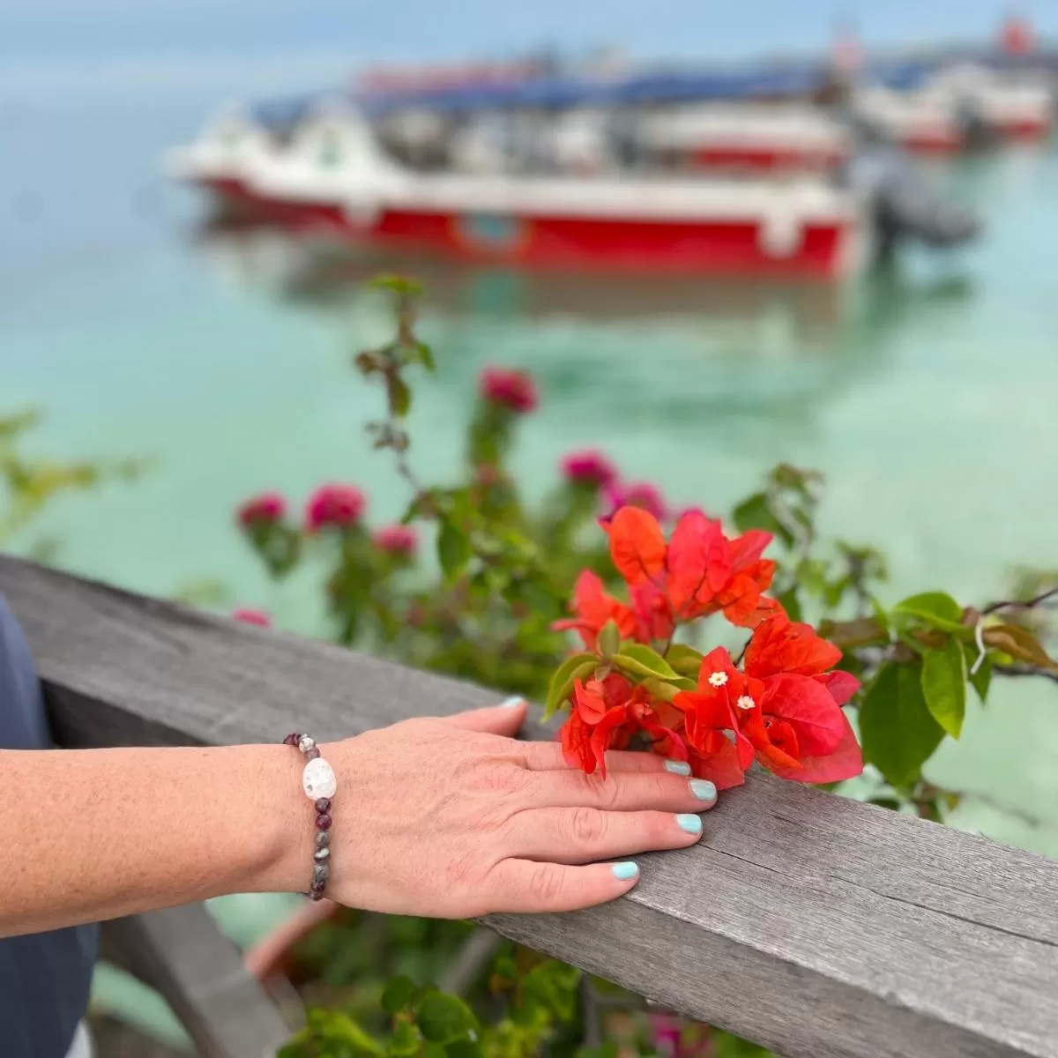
> What is the true 3D distance from point (x=653, y=890) to the beaded bracelet at (x=321, y=799)? I need it in cm. No need to be exact.
13 cm
> Could you tell me how far apart point (x=48, y=866) and point (x=111, y=696) really are? I need it in cm. No need to be exact.
8 cm
> point (x=255, y=849) further than 150 cm from cam
no
> How far is the beaded bracelet at (x=321, y=799) from me, looking through this camera? I need it in cm. No need to be exact.
61 cm
> Estimate the camera's range to point (x=48, y=866). I need it in cm. No need to be exact.
60 cm
